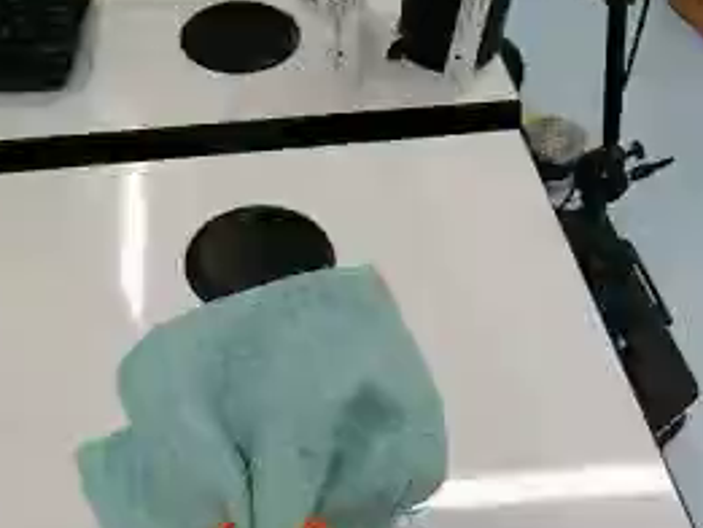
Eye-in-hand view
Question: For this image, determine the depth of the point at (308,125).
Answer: About 487 mm

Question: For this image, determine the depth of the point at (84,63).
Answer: About 508 mm

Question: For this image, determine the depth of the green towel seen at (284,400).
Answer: About 159 mm

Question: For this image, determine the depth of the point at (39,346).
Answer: About 342 mm

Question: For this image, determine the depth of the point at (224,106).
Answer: About 486 mm

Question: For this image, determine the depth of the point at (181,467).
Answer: About 153 mm

